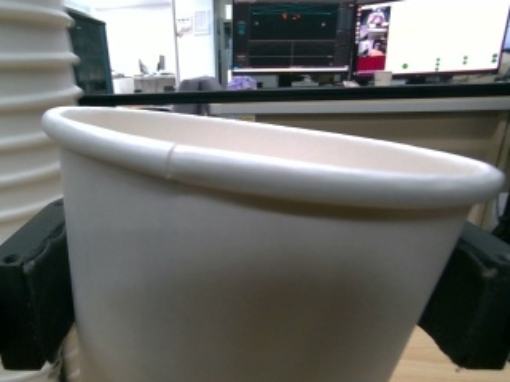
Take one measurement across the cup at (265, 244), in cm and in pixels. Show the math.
Real span ≈ 6.8 cm
Edge pixels: (69, 244), (455, 244)
Apparent span = 455 - 69 = 386 px
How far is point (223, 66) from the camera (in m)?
4.385
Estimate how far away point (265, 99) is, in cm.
111.4
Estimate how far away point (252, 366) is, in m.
0.058
